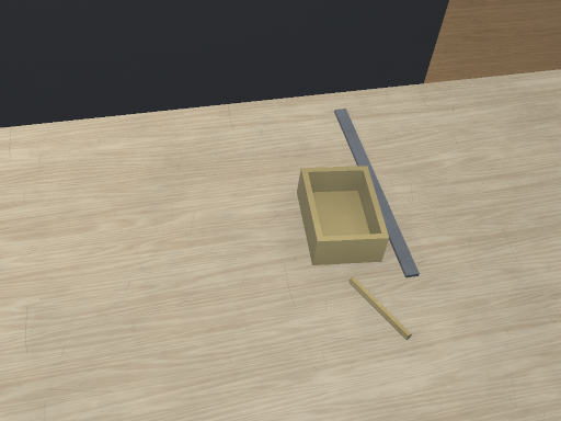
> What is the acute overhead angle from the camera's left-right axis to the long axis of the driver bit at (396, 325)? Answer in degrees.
51 deg
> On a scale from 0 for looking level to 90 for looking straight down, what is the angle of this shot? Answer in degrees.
48 deg
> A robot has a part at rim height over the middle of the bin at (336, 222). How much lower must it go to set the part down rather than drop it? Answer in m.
0.03 metres
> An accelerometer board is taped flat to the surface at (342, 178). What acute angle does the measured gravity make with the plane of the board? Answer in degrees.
0 deg
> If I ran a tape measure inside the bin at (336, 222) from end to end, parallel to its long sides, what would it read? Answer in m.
0.08 metres
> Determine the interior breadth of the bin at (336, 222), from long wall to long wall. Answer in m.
0.06 metres
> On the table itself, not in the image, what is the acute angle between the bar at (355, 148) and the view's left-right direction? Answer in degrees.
76 deg
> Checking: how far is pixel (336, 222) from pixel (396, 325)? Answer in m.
0.13 metres
